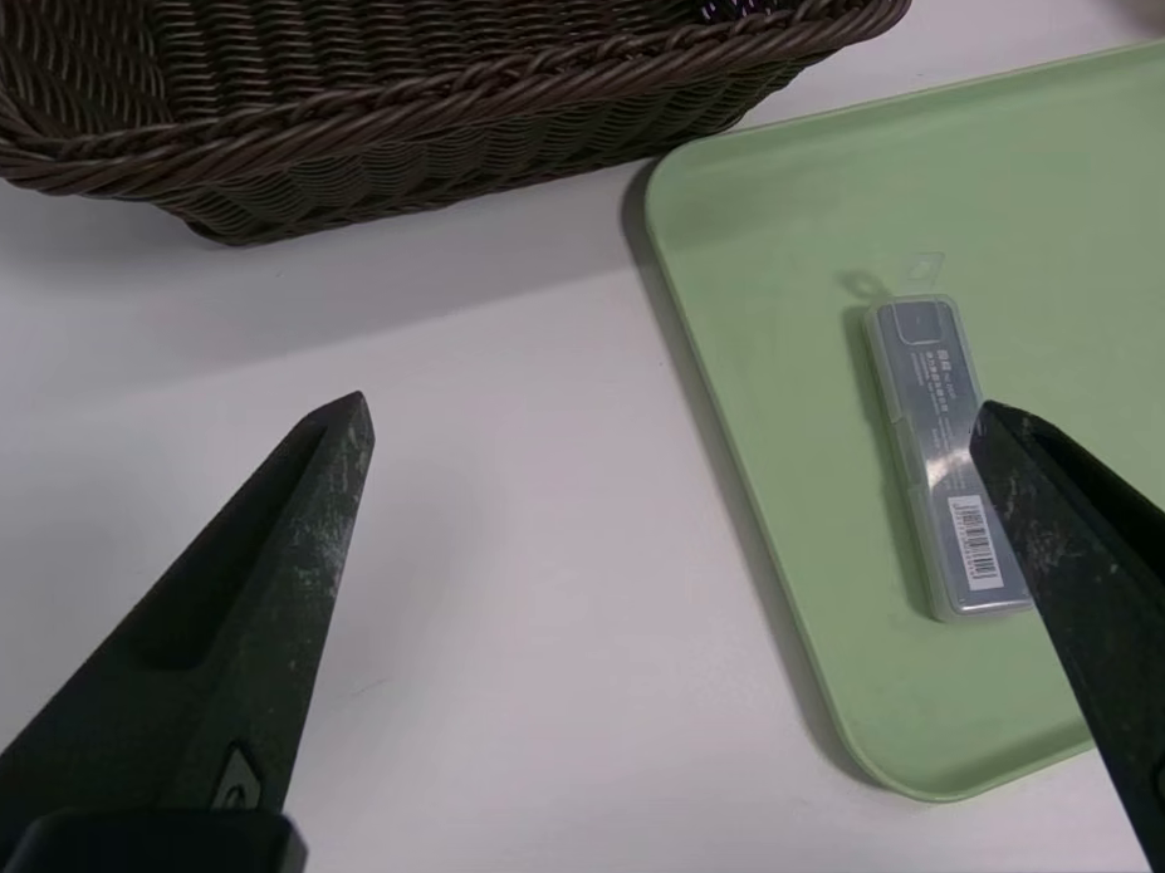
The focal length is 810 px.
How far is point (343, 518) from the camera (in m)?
0.112
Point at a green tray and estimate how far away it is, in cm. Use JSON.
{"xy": [1136, 184], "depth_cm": 36.3}
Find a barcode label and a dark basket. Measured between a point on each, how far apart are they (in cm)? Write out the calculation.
Barcode label: pixel (974, 539), depth: about 29.0 cm
Dark basket: pixel (287, 112), depth: about 22.7 cm
Offset in the image plane: about 25.6 cm
Depth offset = 29.0 - 22.7 = 6.3 cm
Distance = sqrt(offset in the image plane^2 + depth offset^2) = sqrt(25.6^2 + 6.3^2) = 26.4 cm
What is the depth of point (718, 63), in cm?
25.0
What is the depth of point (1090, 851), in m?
0.275
